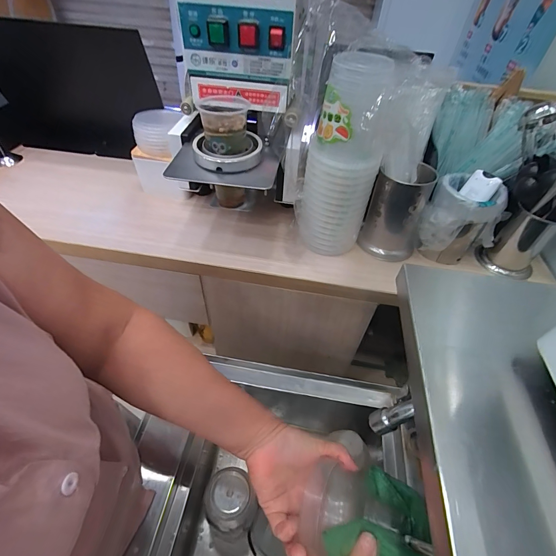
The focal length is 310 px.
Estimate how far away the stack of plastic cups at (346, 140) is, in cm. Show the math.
Endpoints: (363, 51), (326, 255)
Actual size ≈ 36.3 cm
Size in the image = √((363 - 326)² + (255 - 51)²) = 207 px
Depth = focal length · actual size / size in the image = 310 · 36.3 / 207 = 54.4 cm
